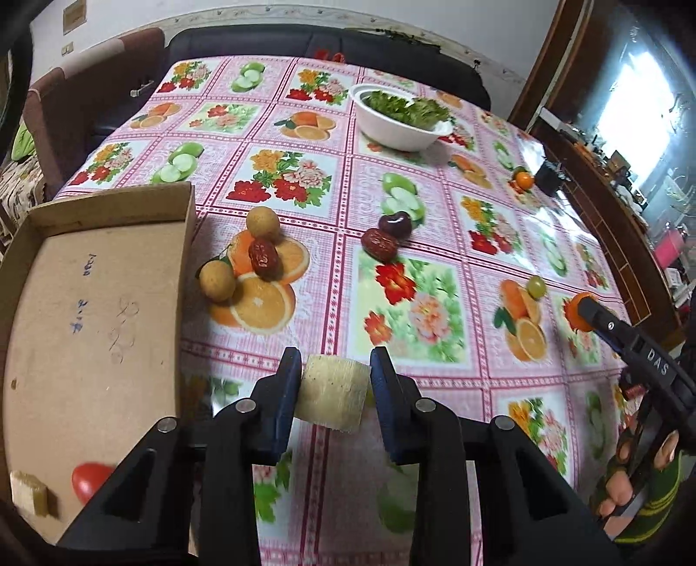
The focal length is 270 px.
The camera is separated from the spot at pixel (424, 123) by 12 inches.
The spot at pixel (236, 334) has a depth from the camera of 6 inches.
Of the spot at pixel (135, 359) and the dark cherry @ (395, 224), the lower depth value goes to the spot at pixel (135, 359).
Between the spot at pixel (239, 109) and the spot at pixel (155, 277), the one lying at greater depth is the spot at pixel (239, 109).
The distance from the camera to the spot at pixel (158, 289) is 6 inches.
